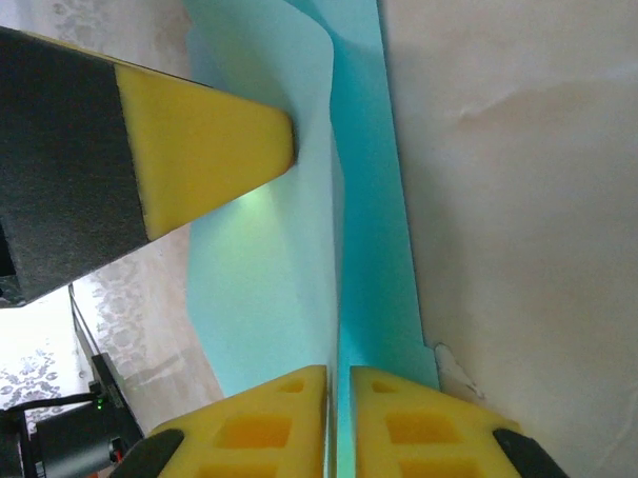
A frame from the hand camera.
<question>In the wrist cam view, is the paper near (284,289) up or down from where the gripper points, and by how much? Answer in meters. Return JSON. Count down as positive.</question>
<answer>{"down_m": -0.005}</answer>
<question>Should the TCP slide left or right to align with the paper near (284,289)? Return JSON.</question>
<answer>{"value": "left"}</answer>
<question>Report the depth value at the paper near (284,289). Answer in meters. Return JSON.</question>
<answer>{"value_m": 0.120}</answer>
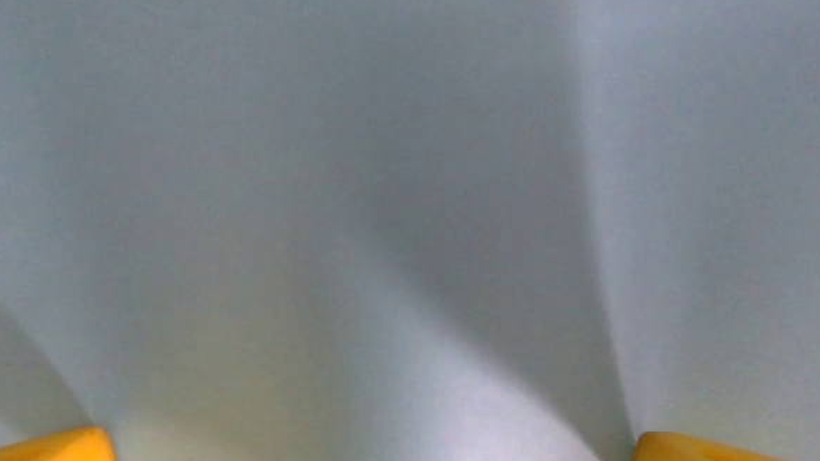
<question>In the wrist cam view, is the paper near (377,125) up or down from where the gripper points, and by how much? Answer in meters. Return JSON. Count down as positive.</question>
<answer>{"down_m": -0.054}</answer>
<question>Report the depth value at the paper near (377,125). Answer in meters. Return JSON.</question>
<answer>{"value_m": 0.081}</answer>
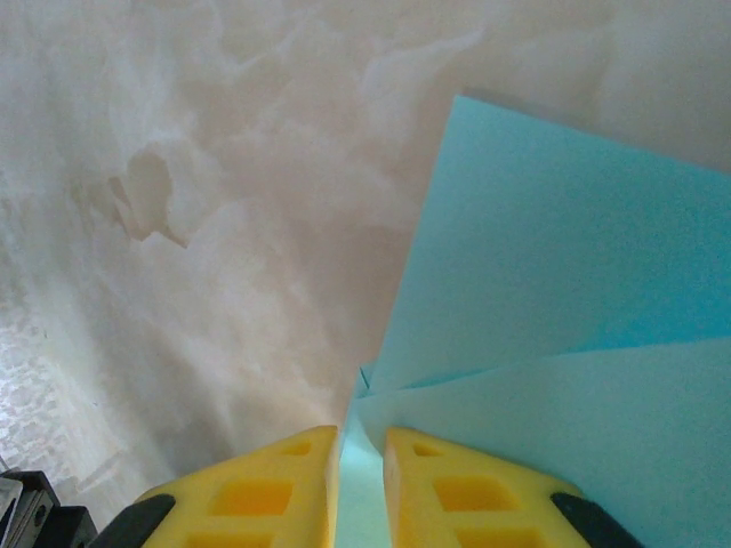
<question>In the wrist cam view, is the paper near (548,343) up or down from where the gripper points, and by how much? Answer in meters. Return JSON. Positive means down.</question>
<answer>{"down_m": -0.035}</answer>
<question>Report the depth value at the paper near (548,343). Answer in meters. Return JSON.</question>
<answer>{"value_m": 0.066}</answer>
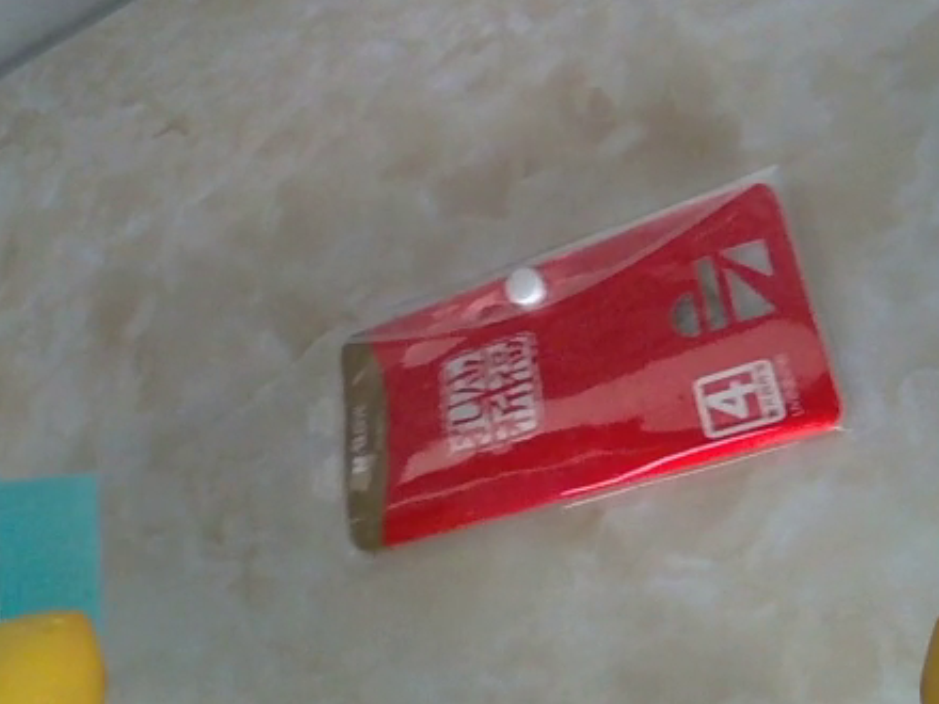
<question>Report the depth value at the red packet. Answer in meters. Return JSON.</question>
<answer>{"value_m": 0.257}</answer>
